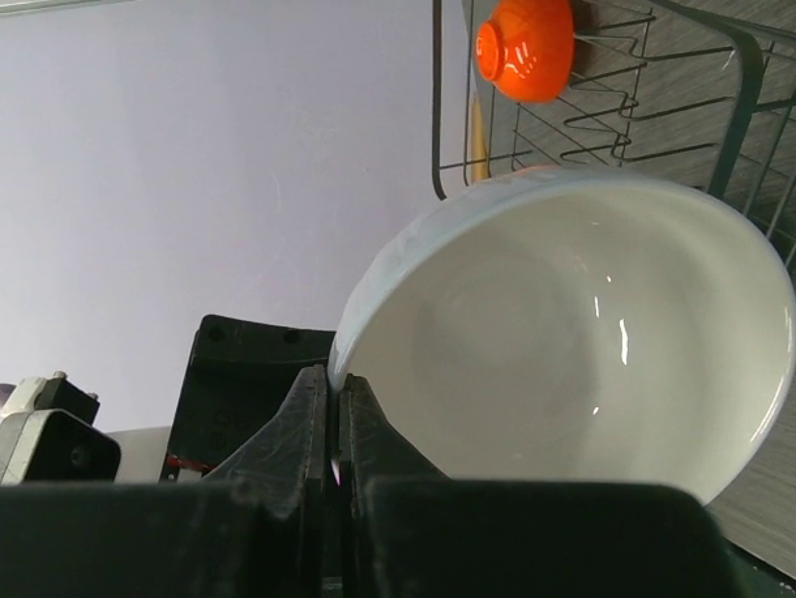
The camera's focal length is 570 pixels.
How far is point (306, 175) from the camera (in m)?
0.830
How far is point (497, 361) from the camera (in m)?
0.174
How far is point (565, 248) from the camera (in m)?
0.151
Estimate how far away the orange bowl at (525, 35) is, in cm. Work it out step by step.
Actual size ≈ 8.9 cm
Opposite edges: (475, 50), (573, 50)
Apparent size = 573 - 475 = 98 px
Depth = focal length × actual size / apparent size = 570 × 8.9 / 98 = 51.8 cm
